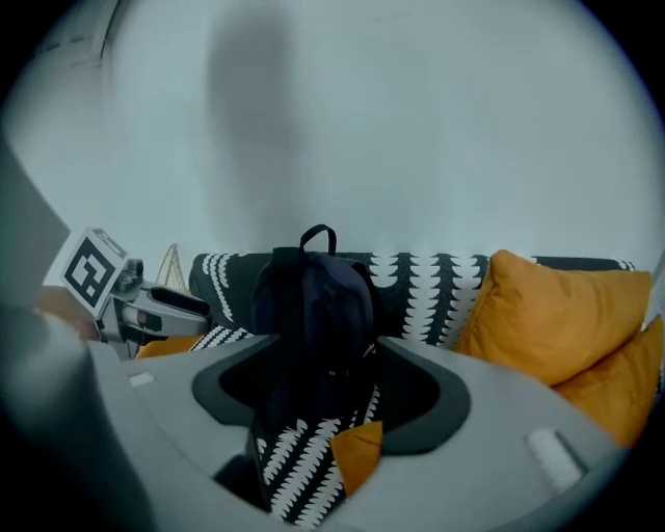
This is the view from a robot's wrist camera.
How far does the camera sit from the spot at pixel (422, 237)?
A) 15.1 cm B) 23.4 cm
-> B
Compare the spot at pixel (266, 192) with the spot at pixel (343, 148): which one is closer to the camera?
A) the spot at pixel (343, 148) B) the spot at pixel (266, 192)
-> A
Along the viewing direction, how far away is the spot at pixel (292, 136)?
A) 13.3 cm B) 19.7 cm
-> B
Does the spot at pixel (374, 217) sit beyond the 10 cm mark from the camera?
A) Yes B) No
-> A
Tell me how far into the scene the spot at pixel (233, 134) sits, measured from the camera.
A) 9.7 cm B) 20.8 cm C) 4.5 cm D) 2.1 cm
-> B
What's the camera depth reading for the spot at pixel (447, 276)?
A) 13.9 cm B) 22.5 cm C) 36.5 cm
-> B
